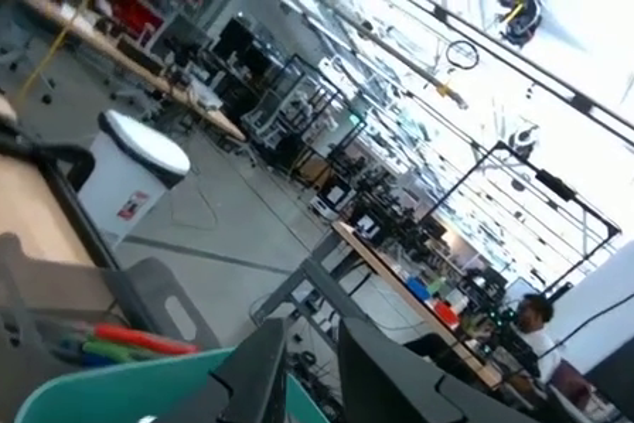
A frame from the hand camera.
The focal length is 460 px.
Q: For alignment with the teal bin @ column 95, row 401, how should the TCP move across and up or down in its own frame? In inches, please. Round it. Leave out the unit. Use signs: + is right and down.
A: (-4, 5)
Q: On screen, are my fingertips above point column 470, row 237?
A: no
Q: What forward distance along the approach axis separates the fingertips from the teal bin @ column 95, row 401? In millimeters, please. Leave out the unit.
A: 125
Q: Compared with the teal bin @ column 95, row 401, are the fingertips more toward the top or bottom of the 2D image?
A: top
